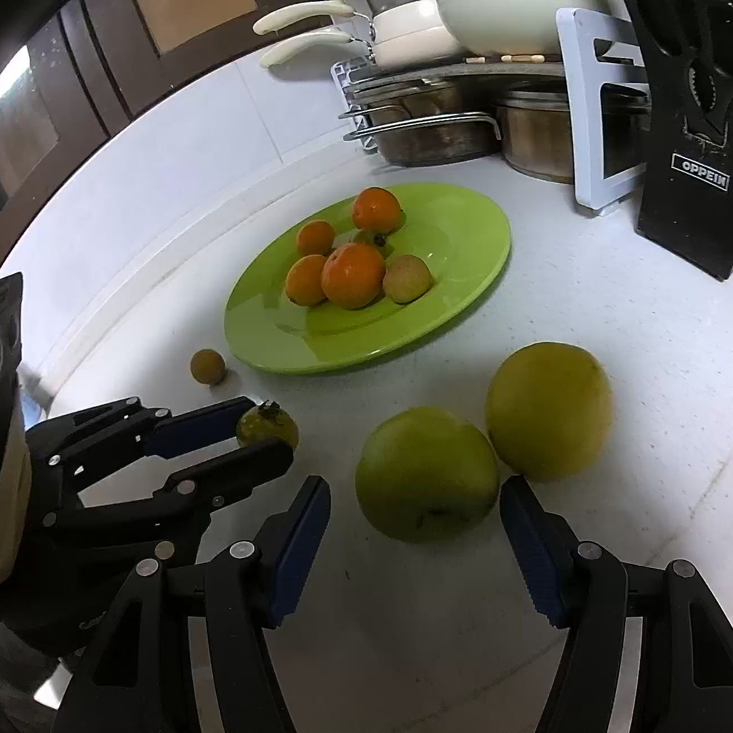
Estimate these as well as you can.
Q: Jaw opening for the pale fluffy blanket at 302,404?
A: I don't see the pale fluffy blanket anywhere in the frame.
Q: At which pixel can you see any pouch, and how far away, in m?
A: This photo doesn't show any pouch.
Q: What is the distance between the camera and the green apple at 427,474?
A: The depth of the green apple at 427,474 is 0.100 m.
